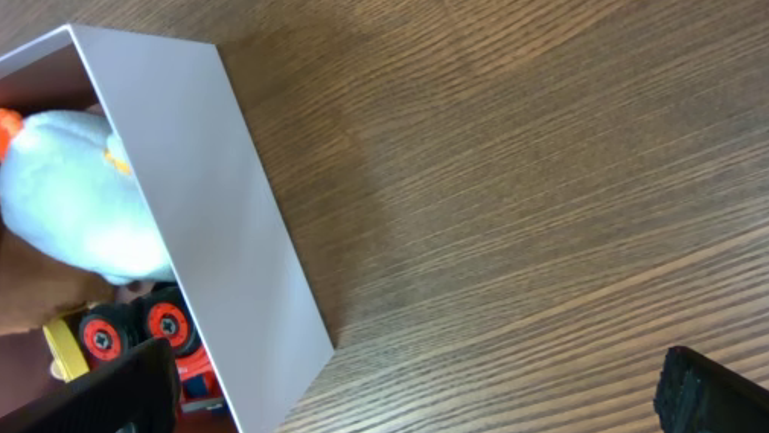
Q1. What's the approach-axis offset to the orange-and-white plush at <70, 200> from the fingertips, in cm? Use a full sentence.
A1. The gripper's remaining advance to be level with the orange-and-white plush at <70, 200> is 13.2 cm.

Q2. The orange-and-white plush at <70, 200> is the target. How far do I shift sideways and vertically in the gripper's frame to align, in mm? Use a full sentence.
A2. It's 168 mm to the left and 32 mm down in the gripper's frame.

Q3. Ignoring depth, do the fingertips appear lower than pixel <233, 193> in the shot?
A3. Yes.

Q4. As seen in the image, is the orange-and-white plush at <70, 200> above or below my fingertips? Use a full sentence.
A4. The orange-and-white plush at <70, 200> appears above the fingertips in the image.

